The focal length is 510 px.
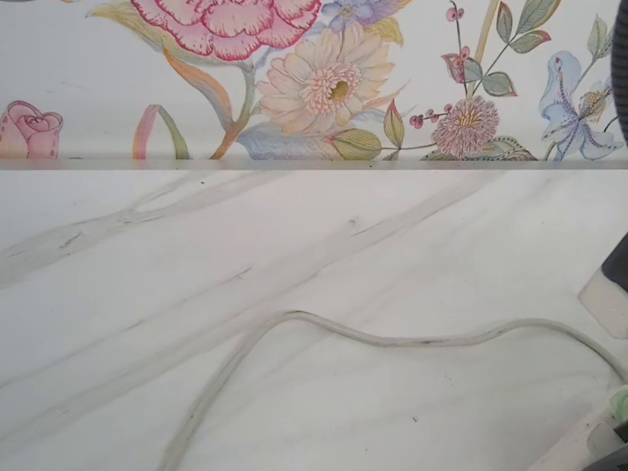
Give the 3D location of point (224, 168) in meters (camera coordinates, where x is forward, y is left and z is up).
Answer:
(0.535, 0.083, 0.060)

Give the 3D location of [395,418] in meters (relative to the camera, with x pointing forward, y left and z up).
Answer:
(0.360, -0.060, -0.126)

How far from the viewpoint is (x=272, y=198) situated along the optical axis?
499 mm

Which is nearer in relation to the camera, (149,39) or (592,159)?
(149,39)

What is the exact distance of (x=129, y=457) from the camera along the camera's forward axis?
319mm

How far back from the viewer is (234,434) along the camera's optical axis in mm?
337

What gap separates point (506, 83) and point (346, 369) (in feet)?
1.269

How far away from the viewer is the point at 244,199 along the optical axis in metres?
0.493

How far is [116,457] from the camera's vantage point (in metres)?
0.319

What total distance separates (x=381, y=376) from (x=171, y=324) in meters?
0.158

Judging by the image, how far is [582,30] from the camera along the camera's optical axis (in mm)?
566

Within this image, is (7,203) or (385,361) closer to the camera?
(385,361)

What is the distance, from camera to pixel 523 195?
23.02 inches

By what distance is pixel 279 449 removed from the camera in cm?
33.4

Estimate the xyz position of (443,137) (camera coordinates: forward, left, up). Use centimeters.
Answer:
(61.2, -15.9, 11.0)

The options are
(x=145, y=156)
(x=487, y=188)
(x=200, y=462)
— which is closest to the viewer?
(x=200, y=462)

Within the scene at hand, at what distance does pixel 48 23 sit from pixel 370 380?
35.5cm

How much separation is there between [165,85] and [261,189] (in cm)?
11.6

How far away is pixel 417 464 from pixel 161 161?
14.25 inches

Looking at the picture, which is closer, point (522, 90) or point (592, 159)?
point (522, 90)

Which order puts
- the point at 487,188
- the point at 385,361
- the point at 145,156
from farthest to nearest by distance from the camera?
the point at 487,188
the point at 145,156
the point at 385,361

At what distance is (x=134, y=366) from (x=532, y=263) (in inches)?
14.80

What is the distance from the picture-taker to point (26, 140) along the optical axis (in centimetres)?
50.0
